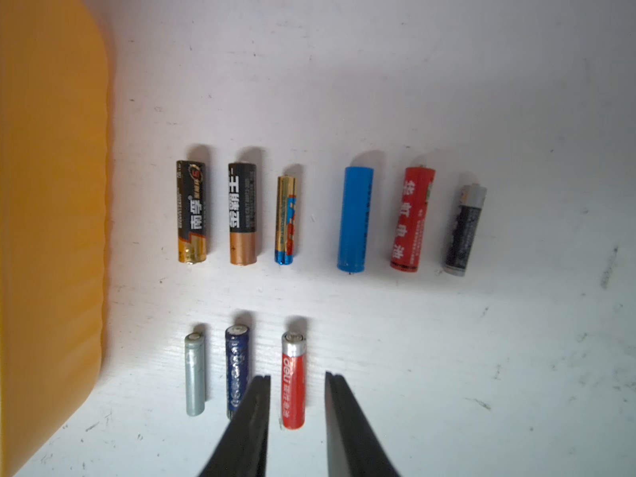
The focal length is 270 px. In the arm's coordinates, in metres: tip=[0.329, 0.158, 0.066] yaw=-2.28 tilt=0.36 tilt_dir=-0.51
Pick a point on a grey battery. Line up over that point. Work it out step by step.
Grey battery: pixel (472, 194)
Spot straight below the gripper: (301, 323)
Gap right in the image ≈ 0.081 m
Gap up in the image ≈ 0.067 m
Image right, in the arm's axes = (cos(yaw), sin(yaw)) = (cos(-2.28), sin(-2.28)) = (-0.651, -0.759)
Image up, in the arm's axes = (-sin(yaw), cos(yaw)) = (0.759, -0.651)
Move = gap right × image right + gap up × image up = 0.081 × (-0.651, -0.759) + 0.067 × (0.759, -0.651) = (-0.002, -0.105) m
Goal = tip + move = (0.329, 0.158) + (-0.002, -0.105) = (0.327, 0.053) m
Distance to move = √((-0.002)² + (-0.105)²) = 0.105 m
Already lined up (within 0.02 m)? 0.105 ≥ 0.02, so no
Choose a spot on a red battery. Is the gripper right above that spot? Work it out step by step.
Red battery: pixel (419, 176)
Spot straight below the gripper: (301, 323)
Gap right in the image ≈ 0.055 m
Gap up in the image ≈ 0.075 m
Image right, in the arm's axes = (cos(yaw), sin(yaw)) = (cos(-2.28), sin(-2.28)) = (-0.651, -0.759)
Image up, in the arm's axes = (-sin(yaw), cos(yaw)) = (0.759, -0.651)
Move = gap right × image right + gap up × image up = 0.055 × (-0.651, -0.759) + 0.075 × (0.759, -0.651) = (0.021, -0.091) m
Goal = tip + move = (0.329, 0.158) + (0.021, -0.091) = (0.350, 0.067) m
Distance to move = √(0.021² + (-0.091)²) = 0.093 m
Lined up (within 0.02 m)? 0.093 ≥ 0.02, so no
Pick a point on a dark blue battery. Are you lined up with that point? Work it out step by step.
Dark blue battery: pixel (358, 176)
Spot straight below the gripper: (301, 323)
Gap right in the image ≈ 0.027 m
Gap up in the image ≈ 0.075 m
Image right, in the arm's axes = (cos(yaw), sin(yaw)) = (cos(-2.28), sin(-2.28)) = (-0.651, -0.759)
Image up, in the arm's axes = (-sin(yaw), cos(yaw)) = (0.759, -0.651)
Move = gap right × image right + gap up × image up = 0.027 × (-0.651, -0.759) + 0.075 × (0.759, -0.651) = (0.039, -0.069) m
Goal = tip + move = (0.329, 0.158) + (0.039, -0.069) = (0.368, 0.089) m
Distance to move = √(0.039² + (-0.069)²) = 0.079 m
Lined up (within 0.02 m)? 0.079 ≥ 0.02, so no
